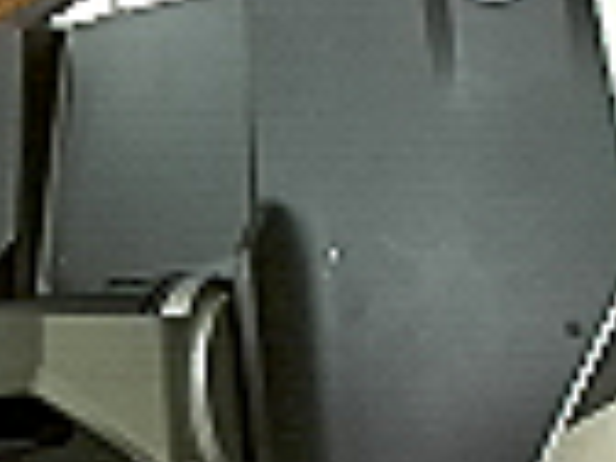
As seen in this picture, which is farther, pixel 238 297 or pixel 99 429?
pixel 238 297

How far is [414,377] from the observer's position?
1.239 ft

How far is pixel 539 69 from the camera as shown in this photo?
15.63 inches

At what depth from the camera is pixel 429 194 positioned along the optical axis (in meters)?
0.400

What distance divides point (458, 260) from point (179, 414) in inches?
7.05

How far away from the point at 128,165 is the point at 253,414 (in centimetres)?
23.6

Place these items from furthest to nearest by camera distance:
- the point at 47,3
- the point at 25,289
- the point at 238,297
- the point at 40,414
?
the point at 47,3 → the point at 25,289 → the point at 238,297 → the point at 40,414

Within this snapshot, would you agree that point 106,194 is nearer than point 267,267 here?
No

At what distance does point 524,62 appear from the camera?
40.0 cm

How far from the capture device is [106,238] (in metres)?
0.499

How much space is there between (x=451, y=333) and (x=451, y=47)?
0.582ft

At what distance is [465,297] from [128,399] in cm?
19.4

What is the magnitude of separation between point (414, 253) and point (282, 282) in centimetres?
8.1

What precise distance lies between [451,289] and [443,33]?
0.531 feet

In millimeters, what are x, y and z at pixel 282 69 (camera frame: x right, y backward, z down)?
(-17, -447, -109)

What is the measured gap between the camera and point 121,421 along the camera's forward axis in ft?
0.960

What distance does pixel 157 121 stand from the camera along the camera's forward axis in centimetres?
51.5

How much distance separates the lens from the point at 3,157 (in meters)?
0.510

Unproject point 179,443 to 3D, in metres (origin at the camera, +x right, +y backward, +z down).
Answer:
(-0.061, -0.316, 0.102)

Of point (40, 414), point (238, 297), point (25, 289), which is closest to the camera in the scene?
point (40, 414)

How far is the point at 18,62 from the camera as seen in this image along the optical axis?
52.6 centimetres

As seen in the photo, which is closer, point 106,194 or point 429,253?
point 429,253

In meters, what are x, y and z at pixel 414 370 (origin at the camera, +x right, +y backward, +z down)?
(0.061, -0.379, 0.080)
